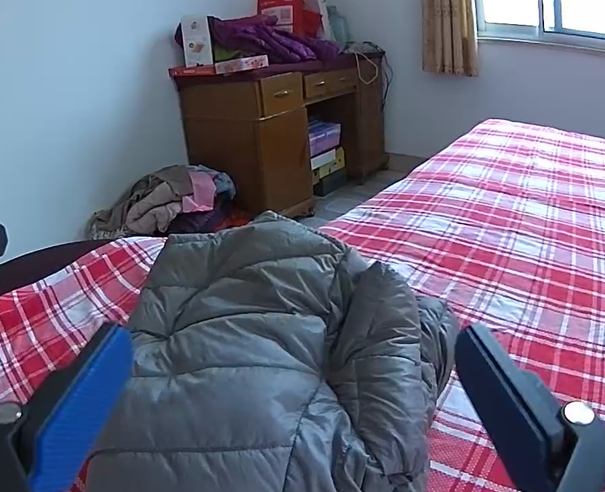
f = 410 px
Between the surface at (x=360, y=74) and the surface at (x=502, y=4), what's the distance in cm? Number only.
91
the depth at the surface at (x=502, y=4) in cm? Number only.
174
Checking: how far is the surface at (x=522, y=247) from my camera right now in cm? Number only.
56
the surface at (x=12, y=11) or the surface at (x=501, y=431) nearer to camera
surface at (x=501, y=431)
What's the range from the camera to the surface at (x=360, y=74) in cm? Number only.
204
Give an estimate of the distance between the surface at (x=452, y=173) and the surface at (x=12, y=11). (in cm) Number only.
164
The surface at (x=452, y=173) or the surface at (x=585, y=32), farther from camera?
surface at (x=585, y=32)
